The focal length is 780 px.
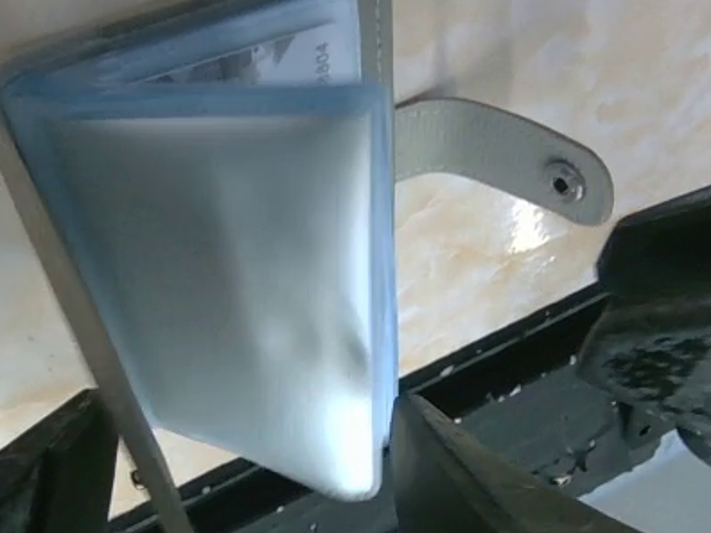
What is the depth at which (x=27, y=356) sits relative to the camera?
0.176 meters

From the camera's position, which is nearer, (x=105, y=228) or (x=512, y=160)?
(x=105, y=228)

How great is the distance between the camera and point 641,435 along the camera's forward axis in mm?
359

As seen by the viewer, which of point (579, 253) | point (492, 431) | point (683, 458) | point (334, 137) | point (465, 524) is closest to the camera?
point (465, 524)

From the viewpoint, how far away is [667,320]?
9.8 centimetres

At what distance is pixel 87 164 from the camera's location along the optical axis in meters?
0.128

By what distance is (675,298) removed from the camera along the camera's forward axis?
0.099 meters

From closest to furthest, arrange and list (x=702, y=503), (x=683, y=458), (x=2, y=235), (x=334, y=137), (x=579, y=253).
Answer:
(x=334, y=137)
(x=2, y=235)
(x=579, y=253)
(x=683, y=458)
(x=702, y=503)

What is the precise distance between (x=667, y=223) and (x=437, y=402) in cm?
18.2

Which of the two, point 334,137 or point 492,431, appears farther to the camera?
point 492,431

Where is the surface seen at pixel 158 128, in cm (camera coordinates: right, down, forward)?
(-3.1, -2.2, 12.1)

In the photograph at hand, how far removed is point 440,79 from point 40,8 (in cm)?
9.3

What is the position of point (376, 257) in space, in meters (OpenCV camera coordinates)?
(0.003, -0.001, 0.135)

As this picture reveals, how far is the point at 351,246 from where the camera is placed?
0.129 metres

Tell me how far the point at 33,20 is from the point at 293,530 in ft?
0.698

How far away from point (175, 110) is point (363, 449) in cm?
7.5

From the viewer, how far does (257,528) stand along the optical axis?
0.273m

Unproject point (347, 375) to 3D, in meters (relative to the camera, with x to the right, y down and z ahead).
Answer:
(-0.002, 0.020, 0.143)

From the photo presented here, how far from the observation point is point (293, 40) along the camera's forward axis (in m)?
0.156

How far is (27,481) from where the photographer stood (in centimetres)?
9.0

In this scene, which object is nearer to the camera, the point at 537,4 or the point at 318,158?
the point at 318,158

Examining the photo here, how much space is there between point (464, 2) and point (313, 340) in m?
0.086

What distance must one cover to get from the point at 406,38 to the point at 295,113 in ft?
0.215
